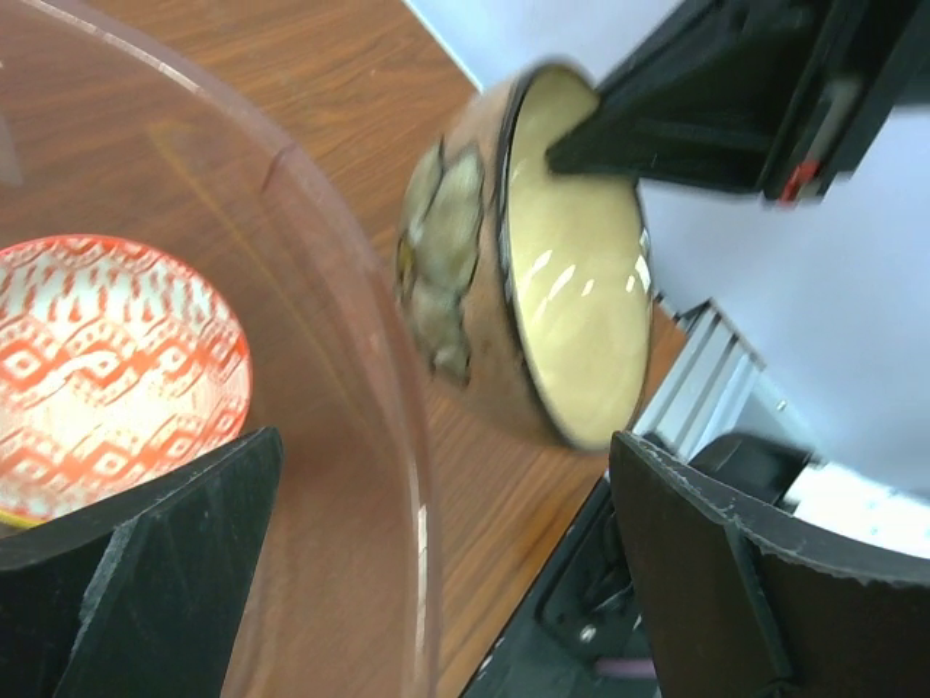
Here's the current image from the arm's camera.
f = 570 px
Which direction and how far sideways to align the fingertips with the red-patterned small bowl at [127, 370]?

left by 16.0 cm

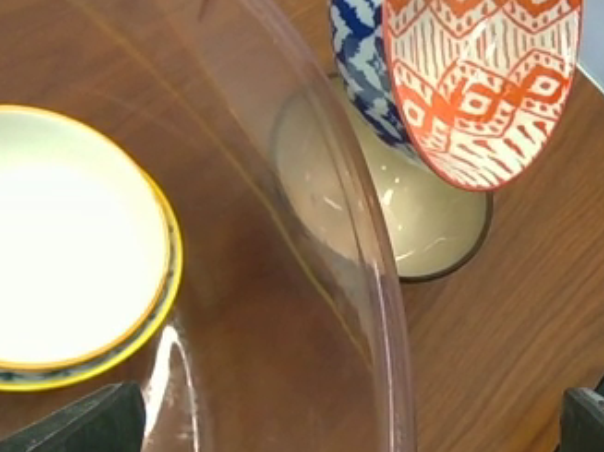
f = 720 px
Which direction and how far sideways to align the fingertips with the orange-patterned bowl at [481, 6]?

right by 4.4 cm

